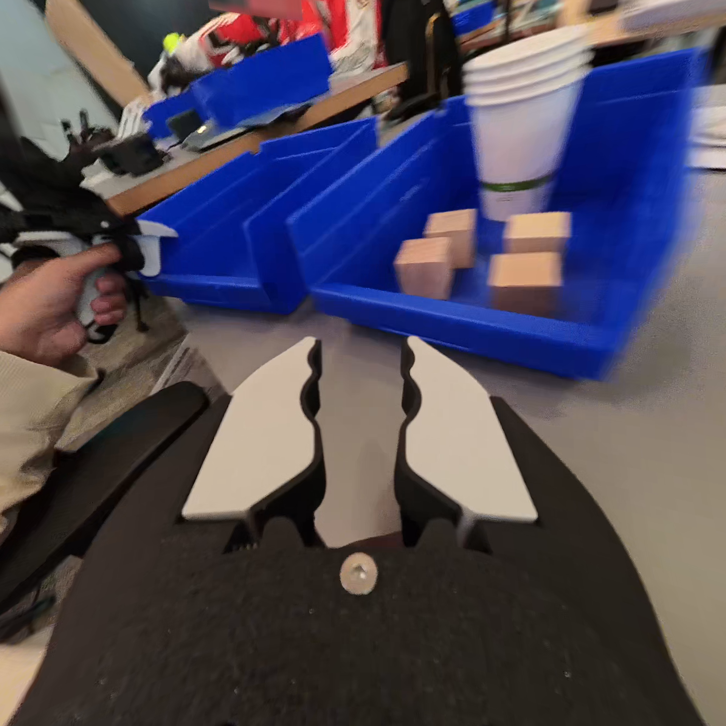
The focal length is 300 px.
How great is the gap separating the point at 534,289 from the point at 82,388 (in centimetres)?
41.0

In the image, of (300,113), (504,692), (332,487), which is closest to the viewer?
(504,692)

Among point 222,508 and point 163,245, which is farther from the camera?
point 163,245

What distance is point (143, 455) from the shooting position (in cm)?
28.9

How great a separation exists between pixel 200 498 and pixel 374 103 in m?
1.04

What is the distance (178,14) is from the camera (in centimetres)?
265.0

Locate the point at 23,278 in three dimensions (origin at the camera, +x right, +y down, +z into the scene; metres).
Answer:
(-0.305, -0.076, 0.273)

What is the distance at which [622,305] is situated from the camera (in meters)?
0.15

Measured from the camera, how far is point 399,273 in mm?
266

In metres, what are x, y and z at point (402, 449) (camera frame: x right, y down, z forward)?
(0.010, 0.021, 0.076)

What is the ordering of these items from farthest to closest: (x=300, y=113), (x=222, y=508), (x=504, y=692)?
(x=300, y=113) > (x=222, y=508) > (x=504, y=692)

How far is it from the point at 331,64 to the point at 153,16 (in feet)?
10.80

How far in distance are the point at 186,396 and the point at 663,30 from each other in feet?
1.83

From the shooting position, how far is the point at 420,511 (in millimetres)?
72

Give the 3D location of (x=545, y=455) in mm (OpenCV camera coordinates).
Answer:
(44, 22, 74)

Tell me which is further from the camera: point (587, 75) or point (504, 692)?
point (587, 75)

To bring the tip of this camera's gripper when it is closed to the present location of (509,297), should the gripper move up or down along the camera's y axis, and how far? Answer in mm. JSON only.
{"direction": "up", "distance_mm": 36}

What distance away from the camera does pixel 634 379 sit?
183mm

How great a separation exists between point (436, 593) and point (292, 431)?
0.158 ft

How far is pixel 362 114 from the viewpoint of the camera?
0.84 metres

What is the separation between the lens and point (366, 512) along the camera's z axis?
0.17 meters

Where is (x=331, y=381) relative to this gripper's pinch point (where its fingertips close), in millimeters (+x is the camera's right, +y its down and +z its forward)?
(-25, 24, 102)

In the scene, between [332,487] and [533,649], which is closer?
[533,649]

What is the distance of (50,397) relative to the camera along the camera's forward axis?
0.918 ft

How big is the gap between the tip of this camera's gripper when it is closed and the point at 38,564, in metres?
0.33

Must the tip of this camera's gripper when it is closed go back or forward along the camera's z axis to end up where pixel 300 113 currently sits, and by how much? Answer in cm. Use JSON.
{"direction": "forward", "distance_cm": 43.4}

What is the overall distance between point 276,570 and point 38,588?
4.833 feet
